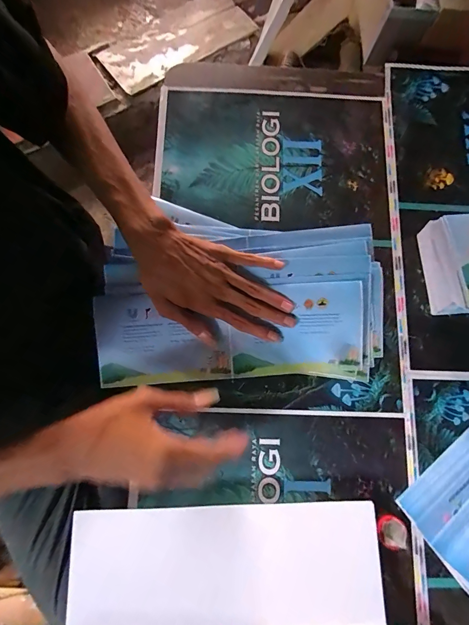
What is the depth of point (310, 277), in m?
0.37
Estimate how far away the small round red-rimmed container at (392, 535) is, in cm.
36.1
